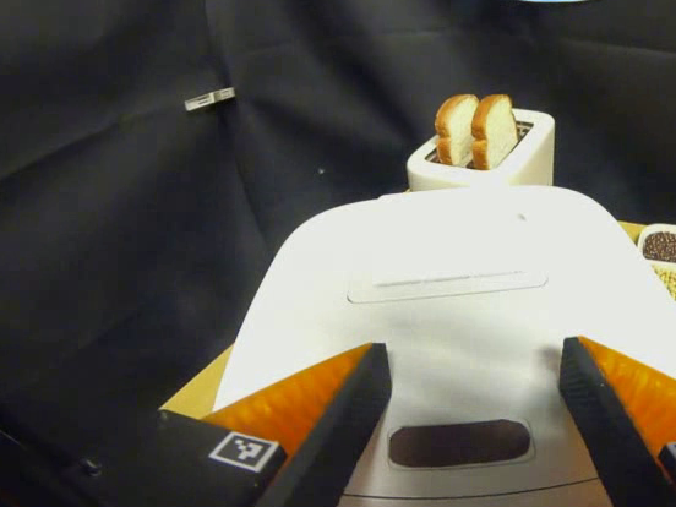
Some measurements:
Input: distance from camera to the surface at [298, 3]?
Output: 58.7 centimetres
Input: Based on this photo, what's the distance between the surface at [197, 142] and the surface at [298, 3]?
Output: 36.8 centimetres
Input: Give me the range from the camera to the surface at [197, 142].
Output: 75.8 centimetres
